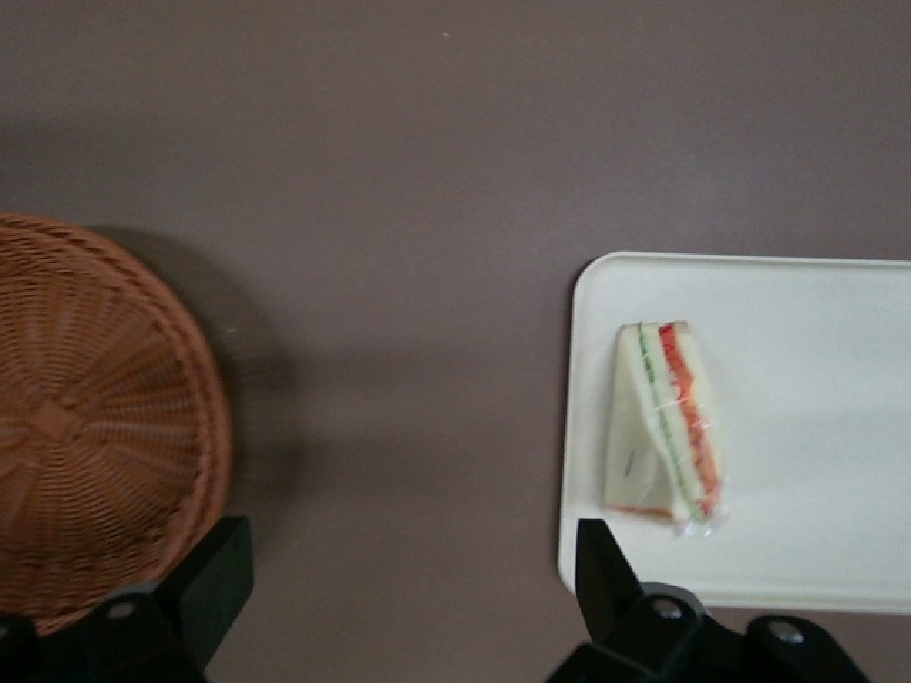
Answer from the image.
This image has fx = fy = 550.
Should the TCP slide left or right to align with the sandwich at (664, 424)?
Confirmed: right.
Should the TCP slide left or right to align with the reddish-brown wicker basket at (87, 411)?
Confirmed: left.
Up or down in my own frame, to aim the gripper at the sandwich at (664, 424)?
Move down.
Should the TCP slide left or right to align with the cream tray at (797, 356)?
Confirmed: right.
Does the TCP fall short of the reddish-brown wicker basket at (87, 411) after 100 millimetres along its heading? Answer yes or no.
yes
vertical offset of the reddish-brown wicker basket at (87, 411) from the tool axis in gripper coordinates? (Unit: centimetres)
You'd move 4 centimetres down.
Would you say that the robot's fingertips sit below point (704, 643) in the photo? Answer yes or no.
No.
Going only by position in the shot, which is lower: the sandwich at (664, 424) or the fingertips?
The fingertips are lower in the shot.
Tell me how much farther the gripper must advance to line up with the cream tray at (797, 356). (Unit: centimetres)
I'd say 25 centimetres.
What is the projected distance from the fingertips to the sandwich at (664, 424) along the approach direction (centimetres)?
That'd be 23 centimetres.
